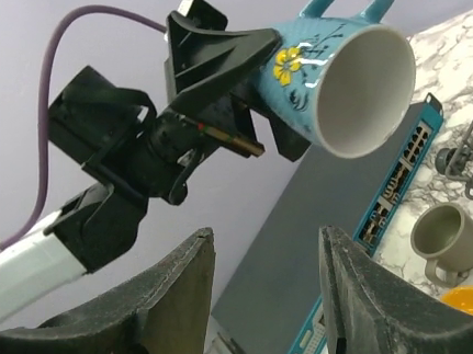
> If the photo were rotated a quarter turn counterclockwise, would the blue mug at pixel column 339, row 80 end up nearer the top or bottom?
top
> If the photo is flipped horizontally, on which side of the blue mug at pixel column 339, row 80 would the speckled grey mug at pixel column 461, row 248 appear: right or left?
left
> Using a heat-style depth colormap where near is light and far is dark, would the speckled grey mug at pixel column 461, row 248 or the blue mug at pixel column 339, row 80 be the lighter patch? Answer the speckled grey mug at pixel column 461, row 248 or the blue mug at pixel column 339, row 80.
the blue mug
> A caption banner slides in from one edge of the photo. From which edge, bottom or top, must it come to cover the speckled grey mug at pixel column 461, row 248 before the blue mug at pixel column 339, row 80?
bottom
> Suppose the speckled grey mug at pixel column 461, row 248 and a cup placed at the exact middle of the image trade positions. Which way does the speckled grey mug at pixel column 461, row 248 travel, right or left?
left
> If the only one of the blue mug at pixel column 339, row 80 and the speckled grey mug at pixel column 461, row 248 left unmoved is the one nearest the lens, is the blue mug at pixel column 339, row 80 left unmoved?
yes
